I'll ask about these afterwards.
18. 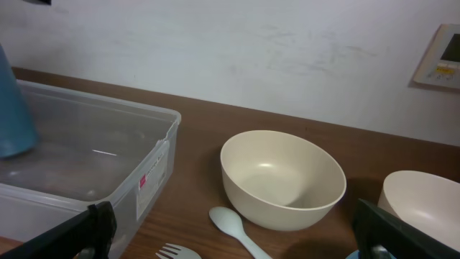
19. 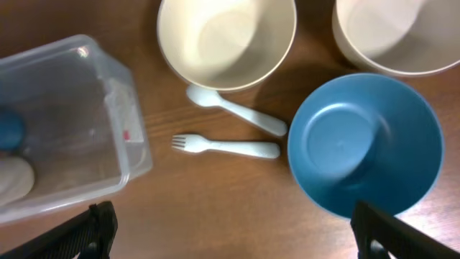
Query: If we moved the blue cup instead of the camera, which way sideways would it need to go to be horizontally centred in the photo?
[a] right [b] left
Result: b
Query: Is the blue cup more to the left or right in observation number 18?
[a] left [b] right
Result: a
